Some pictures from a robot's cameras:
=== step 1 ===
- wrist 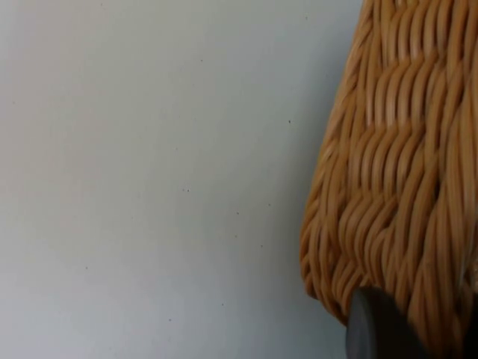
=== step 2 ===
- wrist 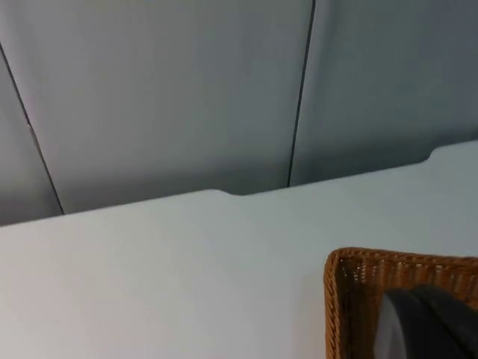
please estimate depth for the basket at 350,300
613 mm
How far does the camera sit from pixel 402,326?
101 mm
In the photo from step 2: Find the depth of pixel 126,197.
796 mm
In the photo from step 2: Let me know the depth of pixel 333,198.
768 mm
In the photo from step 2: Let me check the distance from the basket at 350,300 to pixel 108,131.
427 mm
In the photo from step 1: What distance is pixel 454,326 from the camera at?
114 mm
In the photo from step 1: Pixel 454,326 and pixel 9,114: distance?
161 mm
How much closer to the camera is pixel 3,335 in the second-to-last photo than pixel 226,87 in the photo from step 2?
518 mm
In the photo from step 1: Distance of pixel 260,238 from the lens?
257 mm
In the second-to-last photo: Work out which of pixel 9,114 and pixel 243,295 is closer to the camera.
pixel 9,114
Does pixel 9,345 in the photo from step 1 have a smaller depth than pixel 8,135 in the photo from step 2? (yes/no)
yes
